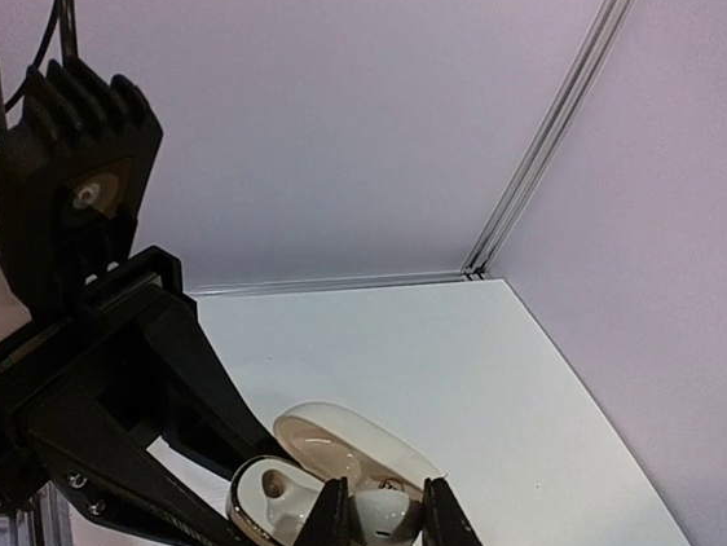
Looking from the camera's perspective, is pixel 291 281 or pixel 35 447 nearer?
pixel 35 447

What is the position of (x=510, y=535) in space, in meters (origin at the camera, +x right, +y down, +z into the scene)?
(0.158, 0.288, 0.407)

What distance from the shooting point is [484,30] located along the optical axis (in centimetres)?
49.3

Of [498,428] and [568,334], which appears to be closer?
[498,428]

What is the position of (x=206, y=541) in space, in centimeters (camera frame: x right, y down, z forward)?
(-4.2, 7.0, 9.6)

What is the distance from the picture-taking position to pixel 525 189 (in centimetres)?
70.9

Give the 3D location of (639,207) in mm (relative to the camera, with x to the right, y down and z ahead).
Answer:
(390, -93, 536)

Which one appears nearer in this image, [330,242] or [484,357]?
[484,357]

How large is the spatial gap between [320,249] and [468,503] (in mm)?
409

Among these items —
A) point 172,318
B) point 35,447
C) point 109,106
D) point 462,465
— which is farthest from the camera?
point 462,465

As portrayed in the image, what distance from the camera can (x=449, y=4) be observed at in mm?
452

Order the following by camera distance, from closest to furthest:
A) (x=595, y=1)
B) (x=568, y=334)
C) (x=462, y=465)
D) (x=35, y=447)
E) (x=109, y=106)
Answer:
(x=109, y=106) → (x=35, y=447) → (x=462, y=465) → (x=595, y=1) → (x=568, y=334)

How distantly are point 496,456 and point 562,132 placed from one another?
1.643 feet

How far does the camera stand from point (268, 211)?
570 mm

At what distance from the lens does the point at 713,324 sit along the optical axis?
17.46 inches

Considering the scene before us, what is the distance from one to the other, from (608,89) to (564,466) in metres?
0.543

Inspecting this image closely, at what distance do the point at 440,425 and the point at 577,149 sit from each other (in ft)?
1.521

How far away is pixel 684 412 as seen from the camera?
475mm

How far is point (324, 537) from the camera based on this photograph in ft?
0.225

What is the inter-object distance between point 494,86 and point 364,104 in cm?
19.7

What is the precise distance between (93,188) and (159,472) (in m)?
0.070

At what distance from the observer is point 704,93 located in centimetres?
42.3

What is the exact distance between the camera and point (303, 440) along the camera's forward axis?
0.345 feet
